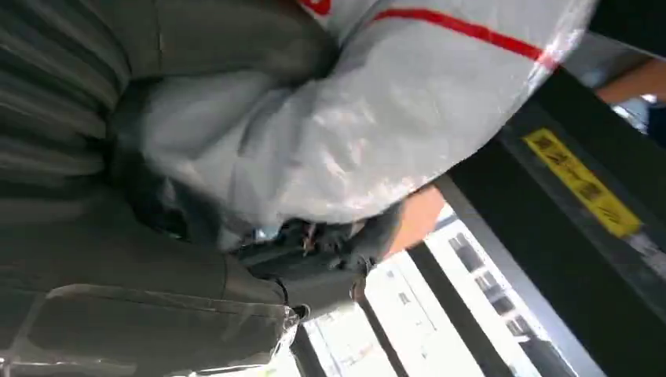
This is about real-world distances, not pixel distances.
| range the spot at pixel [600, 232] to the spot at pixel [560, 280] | 4.8cm |
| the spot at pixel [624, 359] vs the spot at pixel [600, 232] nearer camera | the spot at pixel [624, 359] |
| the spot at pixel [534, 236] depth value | 25.2cm |
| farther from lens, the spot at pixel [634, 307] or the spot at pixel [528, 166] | the spot at pixel [528, 166] |
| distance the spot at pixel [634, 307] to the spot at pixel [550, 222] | 7.1cm |
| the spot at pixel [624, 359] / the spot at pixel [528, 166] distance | 14.3cm |
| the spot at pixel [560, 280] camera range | 23.7cm |
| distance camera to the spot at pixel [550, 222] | 25.4cm |
